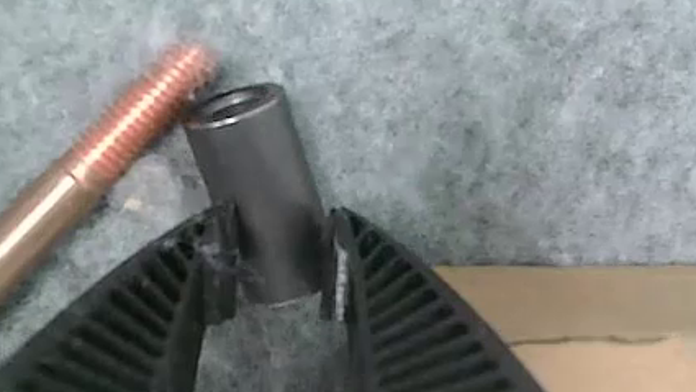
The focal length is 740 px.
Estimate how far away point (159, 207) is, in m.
0.134
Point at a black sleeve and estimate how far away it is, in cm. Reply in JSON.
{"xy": [256, 187], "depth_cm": 11.9}
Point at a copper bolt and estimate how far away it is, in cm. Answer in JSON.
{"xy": [31, 233], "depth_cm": 12.0}
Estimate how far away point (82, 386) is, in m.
0.088
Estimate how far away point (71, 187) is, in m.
0.121
